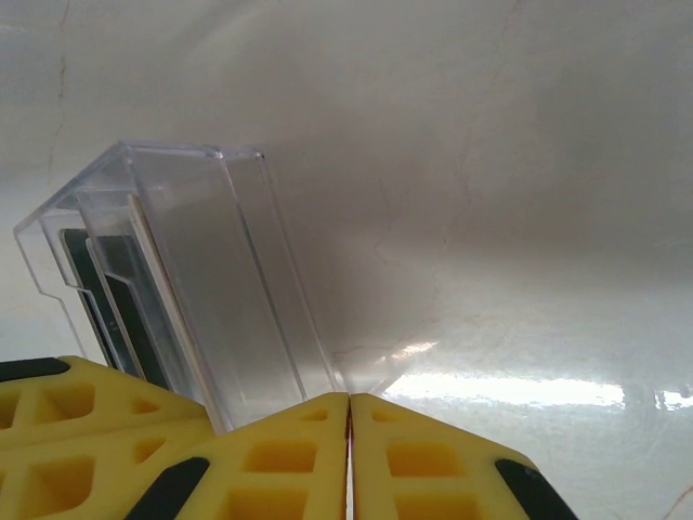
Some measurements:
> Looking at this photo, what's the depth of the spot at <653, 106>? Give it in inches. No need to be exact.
roughly 4 in
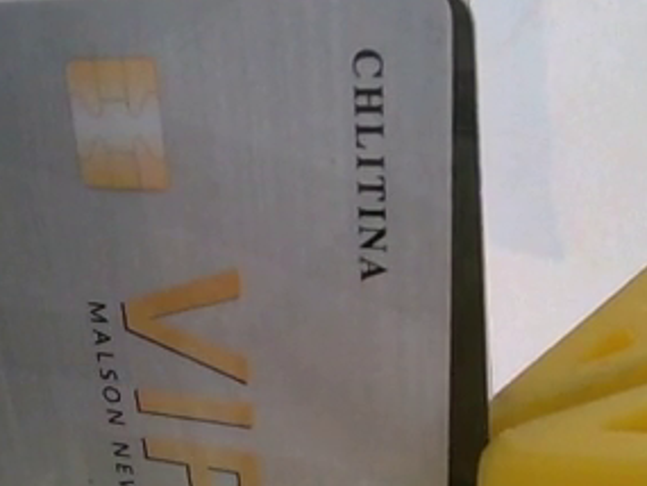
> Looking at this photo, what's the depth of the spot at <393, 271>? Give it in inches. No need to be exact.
roughly 3 in
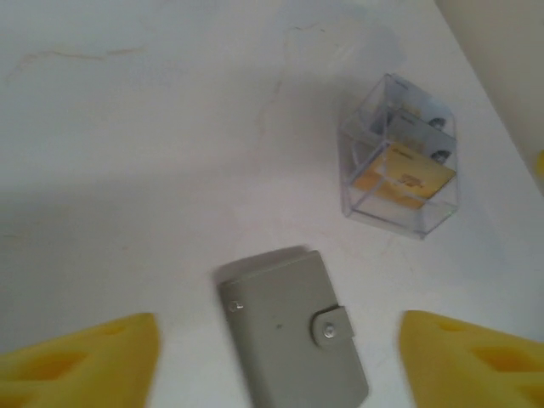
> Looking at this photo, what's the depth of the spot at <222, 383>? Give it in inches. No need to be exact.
roughly 7 in
